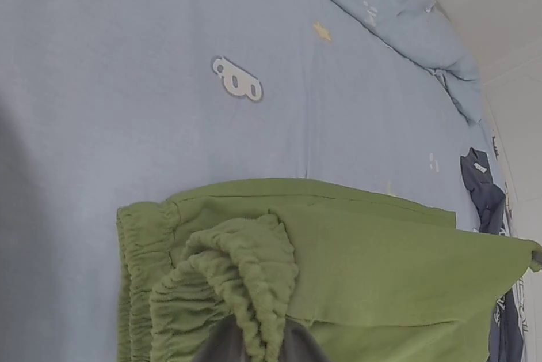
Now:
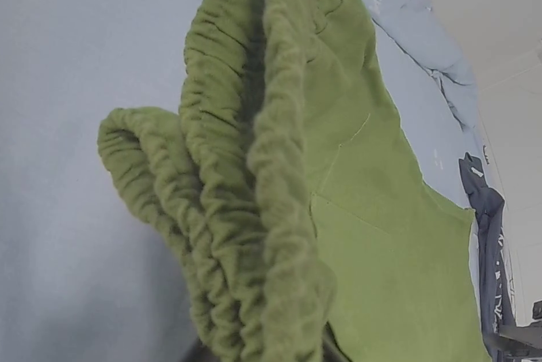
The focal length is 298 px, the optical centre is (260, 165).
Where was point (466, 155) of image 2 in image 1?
[471, 151]
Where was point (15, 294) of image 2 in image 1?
[91, 307]
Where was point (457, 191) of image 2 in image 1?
[457, 191]
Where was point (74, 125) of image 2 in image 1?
[117, 191]
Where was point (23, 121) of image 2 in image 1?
[83, 193]
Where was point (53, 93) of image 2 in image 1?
[100, 169]
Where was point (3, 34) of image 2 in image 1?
[56, 128]
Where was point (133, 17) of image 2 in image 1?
[148, 94]
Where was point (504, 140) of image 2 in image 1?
[514, 130]
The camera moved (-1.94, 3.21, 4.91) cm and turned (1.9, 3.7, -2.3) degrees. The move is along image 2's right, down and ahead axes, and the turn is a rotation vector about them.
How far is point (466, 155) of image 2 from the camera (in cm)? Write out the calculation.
In image 1: (471, 151)
Lens distortion: too large to triangulate
Estimated depth: about 69.2 cm
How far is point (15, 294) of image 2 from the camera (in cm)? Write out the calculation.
In image 1: (91, 307)
Lens distortion: too large to triangulate
Estimated depth: about 7.3 cm
